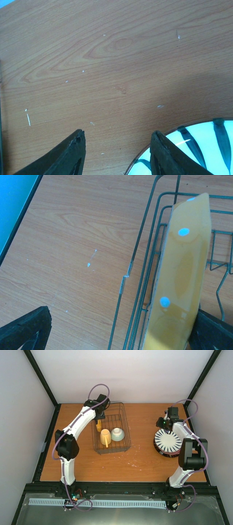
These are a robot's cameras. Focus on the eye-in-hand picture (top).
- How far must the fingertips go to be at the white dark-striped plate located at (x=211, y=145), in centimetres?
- 8.9 centimetres
